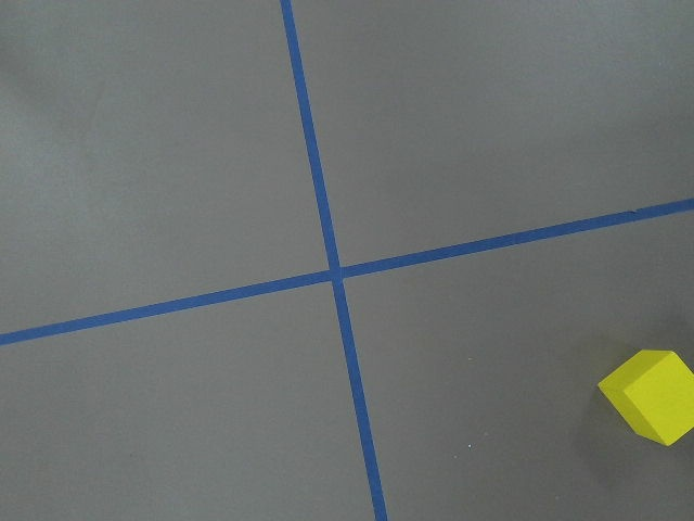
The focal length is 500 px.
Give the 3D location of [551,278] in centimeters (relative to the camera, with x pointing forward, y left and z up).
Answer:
(44.0, -17.8, -1.4)

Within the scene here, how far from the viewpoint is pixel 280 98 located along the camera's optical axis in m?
0.48

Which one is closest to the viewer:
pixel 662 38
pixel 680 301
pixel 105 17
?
pixel 680 301

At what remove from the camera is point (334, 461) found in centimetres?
43.2

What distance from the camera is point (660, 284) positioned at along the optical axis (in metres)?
0.43

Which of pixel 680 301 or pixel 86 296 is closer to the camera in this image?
pixel 680 301

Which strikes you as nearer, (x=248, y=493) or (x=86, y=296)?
(x=248, y=493)

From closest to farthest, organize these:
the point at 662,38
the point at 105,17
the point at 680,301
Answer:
1. the point at 680,301
2. the point at 662,38
3. the point at 105,17

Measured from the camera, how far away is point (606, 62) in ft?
1.51

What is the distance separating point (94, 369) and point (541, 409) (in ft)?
1.29

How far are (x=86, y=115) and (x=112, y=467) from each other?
329 mm

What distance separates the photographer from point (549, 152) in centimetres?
45.3

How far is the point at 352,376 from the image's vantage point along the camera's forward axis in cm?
44.0

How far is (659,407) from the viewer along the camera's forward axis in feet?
1.21

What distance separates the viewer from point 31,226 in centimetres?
47.6

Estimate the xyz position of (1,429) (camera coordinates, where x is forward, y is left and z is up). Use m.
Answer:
(0.453, 0.313, -0.151)

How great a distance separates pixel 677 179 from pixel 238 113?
402 millimetres

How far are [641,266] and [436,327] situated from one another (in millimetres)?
185

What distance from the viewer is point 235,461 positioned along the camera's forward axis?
1.433ft

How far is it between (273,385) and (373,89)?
11.26 inches

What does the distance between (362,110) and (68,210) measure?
0.961 ft

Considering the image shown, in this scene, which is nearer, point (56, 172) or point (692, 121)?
point (692, 121)

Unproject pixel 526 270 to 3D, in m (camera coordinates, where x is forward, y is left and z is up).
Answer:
(0.442, -0.157, -0.007)
